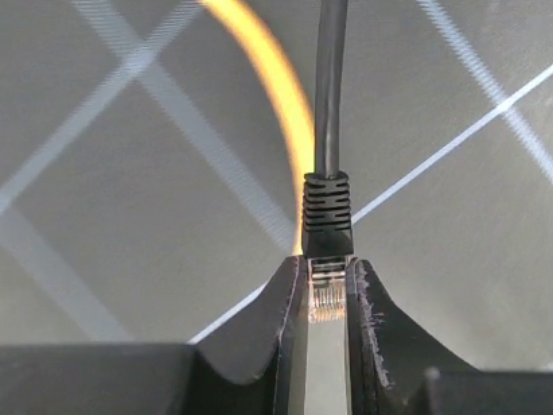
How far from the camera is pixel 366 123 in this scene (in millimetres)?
212

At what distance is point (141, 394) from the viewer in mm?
33

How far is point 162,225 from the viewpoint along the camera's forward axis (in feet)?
0.80

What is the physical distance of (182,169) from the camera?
235 mm

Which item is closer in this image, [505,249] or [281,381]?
[281,381]

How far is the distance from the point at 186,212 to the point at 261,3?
0.09 m

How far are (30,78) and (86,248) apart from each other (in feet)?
0.26

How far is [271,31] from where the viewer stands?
211 mm

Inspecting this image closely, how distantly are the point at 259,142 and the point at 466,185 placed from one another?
0.288 ft

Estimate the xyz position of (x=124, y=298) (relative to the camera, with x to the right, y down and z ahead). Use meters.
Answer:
(-0.072, 0.043, 0.260)

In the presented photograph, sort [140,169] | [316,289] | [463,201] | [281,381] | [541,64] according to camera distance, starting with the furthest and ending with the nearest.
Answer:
1. [140,169]
2. [463,201]
3. [541,64]
4. [316,289]
5. [281,381]

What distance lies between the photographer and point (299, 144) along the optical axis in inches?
8.55

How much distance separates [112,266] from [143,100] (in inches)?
3.14

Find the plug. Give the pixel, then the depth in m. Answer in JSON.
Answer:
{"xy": [326, 295], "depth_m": 0.138}

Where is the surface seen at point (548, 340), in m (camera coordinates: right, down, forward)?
(0.119, 0.058, 0.217)

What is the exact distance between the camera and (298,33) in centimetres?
20.9

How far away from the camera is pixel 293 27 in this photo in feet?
0.68

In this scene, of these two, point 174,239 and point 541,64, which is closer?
point 541,64
